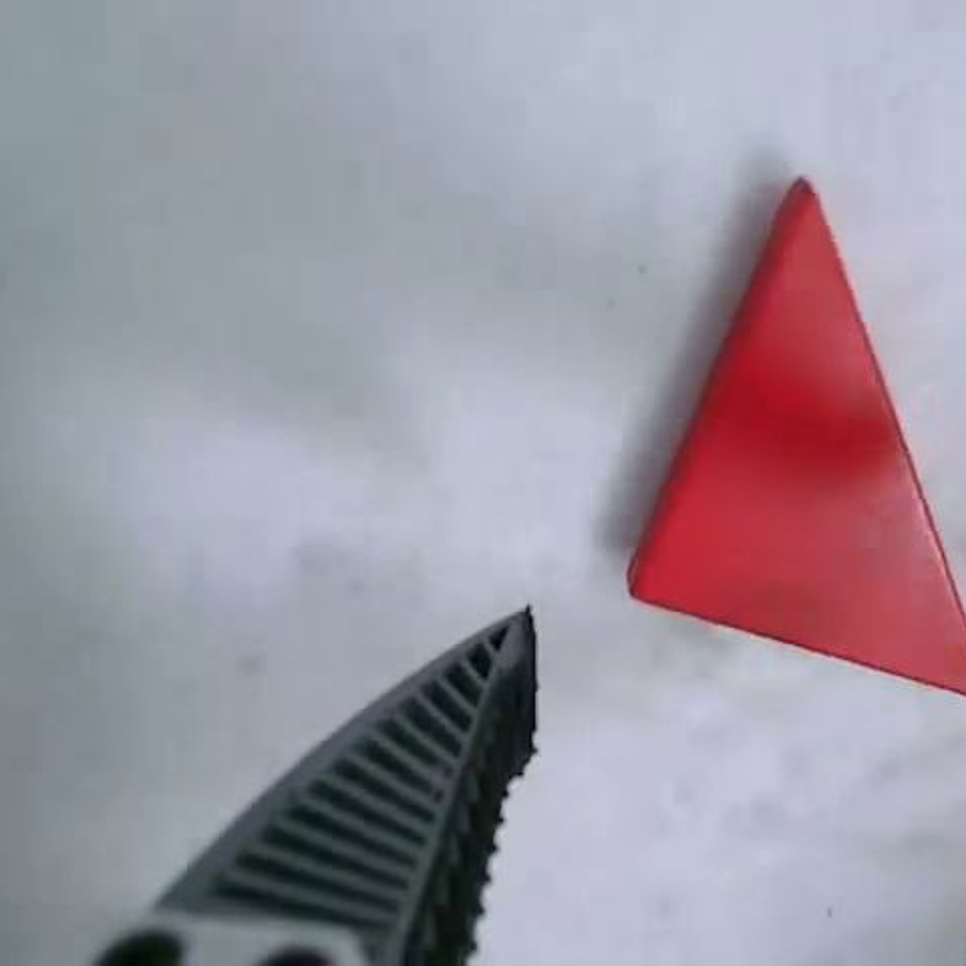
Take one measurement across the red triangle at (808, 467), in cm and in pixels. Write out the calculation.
Real size ~ 3.9 cm
Edges: (650, 523), (899, 436)
Size in the image = sqrt((899 - 650)**2 + (523 - 436)**2) = 264 px
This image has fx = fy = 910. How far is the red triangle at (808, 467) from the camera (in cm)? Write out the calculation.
Depth = focal length * real size / size in the image = 910 * 3.9 / 264 = 13.4 cm
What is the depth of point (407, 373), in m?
0.139
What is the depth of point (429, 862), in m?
0.084
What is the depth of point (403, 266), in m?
0.131
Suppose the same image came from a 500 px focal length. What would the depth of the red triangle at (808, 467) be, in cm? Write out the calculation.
Depth = focal length * real size / size in the image = 500 * 3.9 / 264 = 7.4 cm
